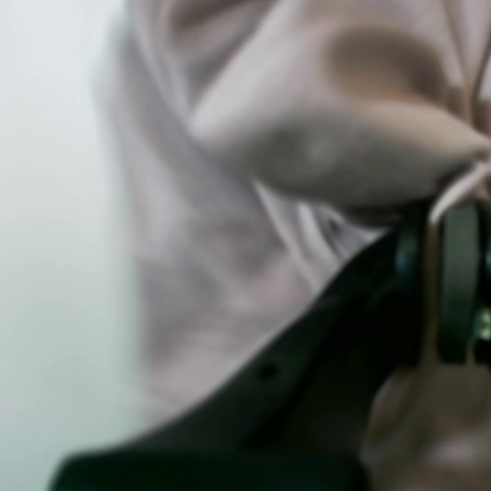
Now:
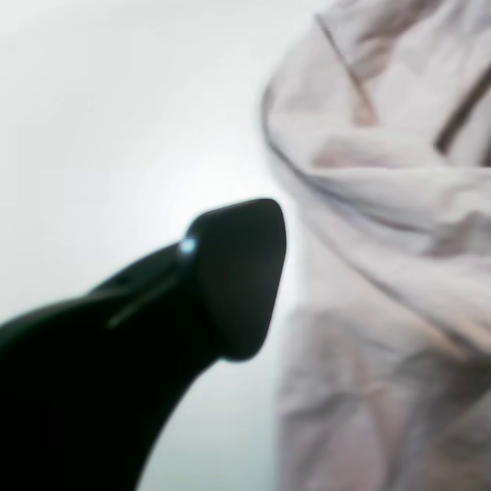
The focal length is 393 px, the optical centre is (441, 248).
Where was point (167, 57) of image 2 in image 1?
out of view
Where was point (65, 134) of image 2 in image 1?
out of view
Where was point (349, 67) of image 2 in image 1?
out of view
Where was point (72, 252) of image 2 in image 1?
out of view
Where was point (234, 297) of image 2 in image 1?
on the gripper
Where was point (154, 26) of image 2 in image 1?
out of view
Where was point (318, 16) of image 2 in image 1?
out of view
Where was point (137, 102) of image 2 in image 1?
out of view
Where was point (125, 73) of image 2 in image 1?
out of view
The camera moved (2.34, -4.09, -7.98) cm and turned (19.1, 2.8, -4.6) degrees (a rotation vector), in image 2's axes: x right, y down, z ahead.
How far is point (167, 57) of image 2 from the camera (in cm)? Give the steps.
In image 1: out of view, so can't triangulate
Depth by eye ≈ 23.9 cm
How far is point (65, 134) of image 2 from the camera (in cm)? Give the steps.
In image 1: out of view, so can't triangulate
Depth by eye ≈ 22.8 cm
